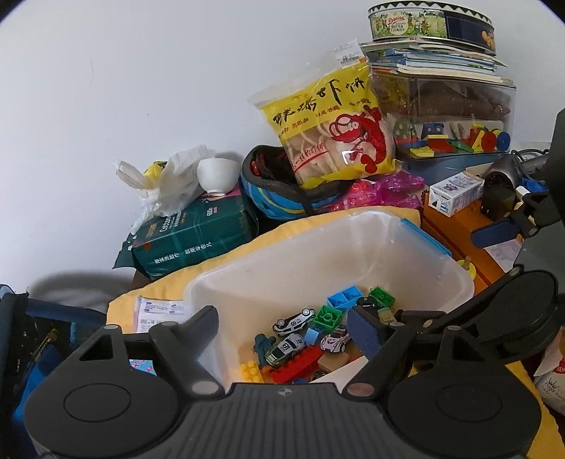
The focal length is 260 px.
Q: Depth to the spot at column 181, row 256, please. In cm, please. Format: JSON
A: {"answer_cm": 49.7}
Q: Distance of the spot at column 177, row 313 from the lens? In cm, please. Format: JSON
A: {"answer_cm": 38.6}
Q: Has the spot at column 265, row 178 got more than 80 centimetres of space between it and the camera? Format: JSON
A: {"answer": false}
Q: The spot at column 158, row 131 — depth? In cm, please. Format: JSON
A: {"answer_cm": 50.1}
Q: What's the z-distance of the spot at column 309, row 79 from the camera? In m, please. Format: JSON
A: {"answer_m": 0.453}
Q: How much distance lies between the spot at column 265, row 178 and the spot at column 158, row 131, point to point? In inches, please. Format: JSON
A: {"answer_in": 11.0}
